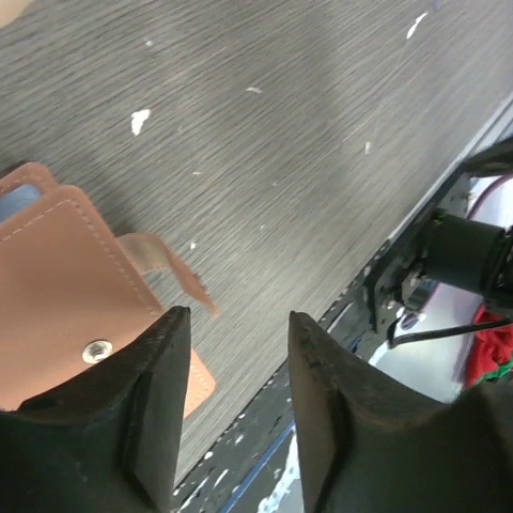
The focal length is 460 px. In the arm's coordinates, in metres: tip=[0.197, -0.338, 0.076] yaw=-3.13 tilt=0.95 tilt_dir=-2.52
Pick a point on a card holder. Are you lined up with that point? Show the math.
Card holder: at (5, 310)
Going straight down, the gripper lands at: (135, 271)
Offset right in the image ~ -0.058 m
Offset up in the image ~ 0.014 m (measured parallel to the ground, though from here the point appears below the landing spot)
Image right, in the arm's axes = (cos(yaw), sin(yaw)) = (cos(-3.13), sin(-3.13)) = (-1.000, -0.012)
Image up, in the arm's axes = (-sin(yaw), cos(yaw)) = (0.012, -1.000)
Move = offset right * image right + offset up * image up = -0.058 * (-1.000, -0.012) + 0.014 * (0.012, -1.000) = (0.058, -0.013) m
Goal = tip + move = (0.197, -0.338) + (0.058, -0.013) = (0.255, -0.351) m
Length of the move = sqrt(0.058**2 + (-0.013)**2) = 0.059 m
Lined up (within 0.02 m)? 0.059 >= 0.02, so no
